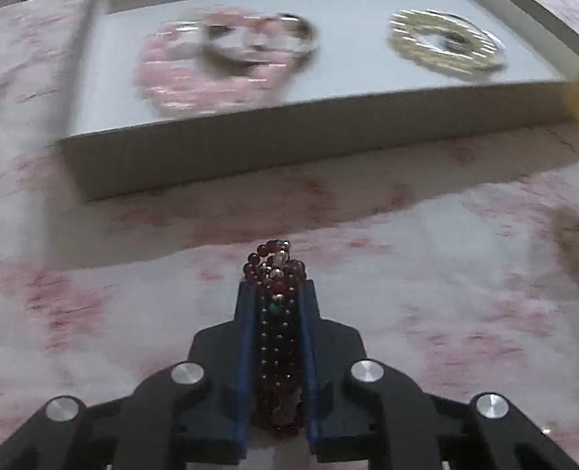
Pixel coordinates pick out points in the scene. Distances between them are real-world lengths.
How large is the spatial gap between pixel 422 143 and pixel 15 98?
0.736 feet

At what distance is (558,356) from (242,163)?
145 millimetres

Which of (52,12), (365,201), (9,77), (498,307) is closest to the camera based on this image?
(498,307)

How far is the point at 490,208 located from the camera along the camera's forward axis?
162 mm

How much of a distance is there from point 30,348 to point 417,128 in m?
0.17

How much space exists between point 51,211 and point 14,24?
0.753 feet

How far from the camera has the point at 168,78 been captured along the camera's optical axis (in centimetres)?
18.8

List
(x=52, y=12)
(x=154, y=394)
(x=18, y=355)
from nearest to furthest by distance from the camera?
(x=154, y=394), (x=18, y=355), (x=52, y=12)

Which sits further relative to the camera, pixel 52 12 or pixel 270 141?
pixel 52 12

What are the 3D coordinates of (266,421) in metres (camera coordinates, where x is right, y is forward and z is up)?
(-0.006, 0.111, -0.055)

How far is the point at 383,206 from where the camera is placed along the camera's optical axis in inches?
6.28

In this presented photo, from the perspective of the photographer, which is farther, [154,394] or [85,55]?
[85,55]

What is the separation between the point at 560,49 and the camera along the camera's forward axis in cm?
23.7

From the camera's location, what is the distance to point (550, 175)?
17.7cm

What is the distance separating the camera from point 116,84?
0.19m

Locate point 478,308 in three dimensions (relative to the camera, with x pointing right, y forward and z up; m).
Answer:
(0.068, 0.135, -0.028)

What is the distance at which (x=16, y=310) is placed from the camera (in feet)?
0.40

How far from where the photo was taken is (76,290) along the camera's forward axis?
130 mm

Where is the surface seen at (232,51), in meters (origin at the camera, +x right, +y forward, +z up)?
(-0.030, 0.199, 0.096)

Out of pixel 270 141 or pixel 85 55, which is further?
pixel 85 55

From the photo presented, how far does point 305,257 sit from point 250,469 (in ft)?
0.24

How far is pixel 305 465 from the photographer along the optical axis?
4.13 inches

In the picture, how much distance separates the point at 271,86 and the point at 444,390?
0.499 feet
